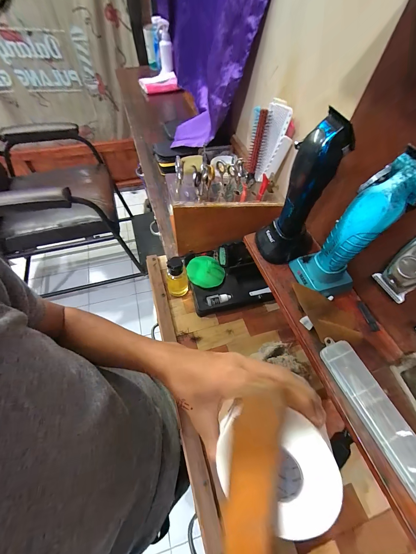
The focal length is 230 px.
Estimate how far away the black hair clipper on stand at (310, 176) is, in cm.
31.3
